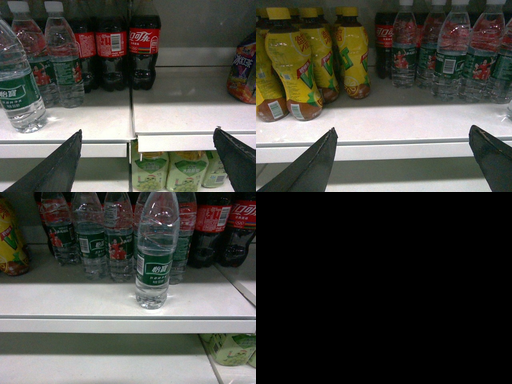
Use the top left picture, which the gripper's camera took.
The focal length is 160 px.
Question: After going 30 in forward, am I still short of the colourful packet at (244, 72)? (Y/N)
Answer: N

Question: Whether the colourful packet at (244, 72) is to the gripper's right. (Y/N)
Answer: Y

